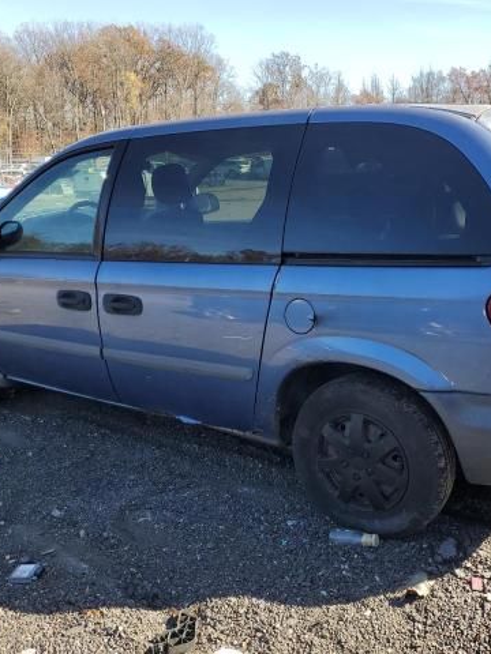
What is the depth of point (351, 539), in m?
3.102
